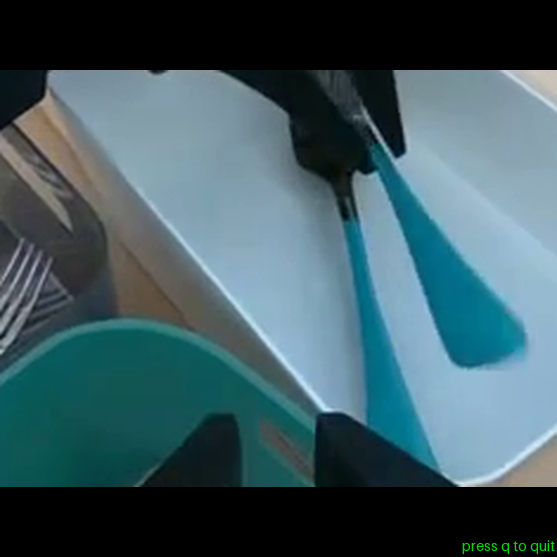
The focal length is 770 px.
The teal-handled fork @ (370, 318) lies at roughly 10.9 in from the camera.
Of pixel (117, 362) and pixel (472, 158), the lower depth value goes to pixel (117, 362).
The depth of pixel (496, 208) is 12.2 in.
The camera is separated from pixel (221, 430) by 3.8 in.
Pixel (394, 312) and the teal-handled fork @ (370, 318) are 0.6 in apart.
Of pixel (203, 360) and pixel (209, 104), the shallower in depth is pixel (203, 360).
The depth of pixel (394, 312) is 11.3 in.
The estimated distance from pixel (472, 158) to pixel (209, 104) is 4.3 in.
